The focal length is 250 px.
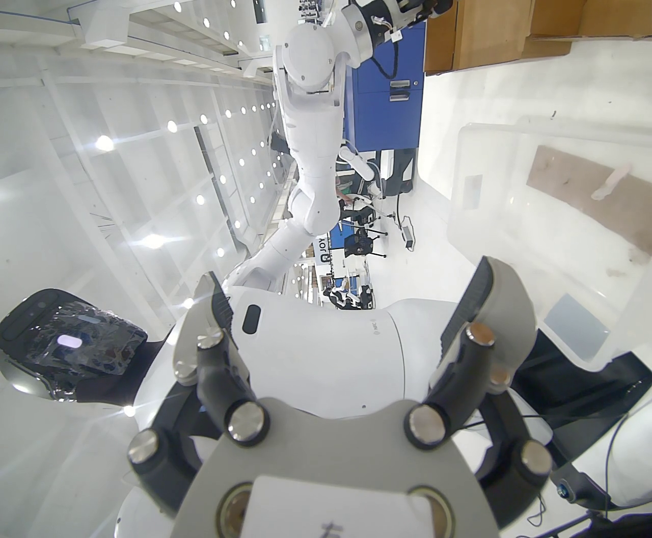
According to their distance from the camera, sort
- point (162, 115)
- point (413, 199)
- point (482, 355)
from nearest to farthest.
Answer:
point (482, 355)
point (413, 199)
point (162, 115)

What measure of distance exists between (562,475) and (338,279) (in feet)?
11.431

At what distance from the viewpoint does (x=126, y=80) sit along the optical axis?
3.554 meters

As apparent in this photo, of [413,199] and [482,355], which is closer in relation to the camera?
[482,355]

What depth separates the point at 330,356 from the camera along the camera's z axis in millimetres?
413

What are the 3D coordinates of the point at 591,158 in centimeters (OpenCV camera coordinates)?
(30.2, -11.7, 27.0)

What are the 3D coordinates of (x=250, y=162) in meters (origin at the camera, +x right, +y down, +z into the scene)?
(-2.382, -2.775, 6.964)

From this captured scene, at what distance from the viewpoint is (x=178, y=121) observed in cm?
467.3

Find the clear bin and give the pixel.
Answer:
[515, 125]

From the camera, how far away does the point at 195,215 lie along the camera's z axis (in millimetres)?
4940

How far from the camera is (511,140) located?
384 mm

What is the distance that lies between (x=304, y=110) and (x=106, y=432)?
14.869 ft

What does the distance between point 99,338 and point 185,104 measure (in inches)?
244.68

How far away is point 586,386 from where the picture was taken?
1.941 ft

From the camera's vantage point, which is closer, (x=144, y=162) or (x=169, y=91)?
(x=144, y=162)

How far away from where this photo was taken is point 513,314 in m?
0.079

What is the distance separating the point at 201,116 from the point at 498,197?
6648 millimetres

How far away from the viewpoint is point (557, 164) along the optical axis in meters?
0.318
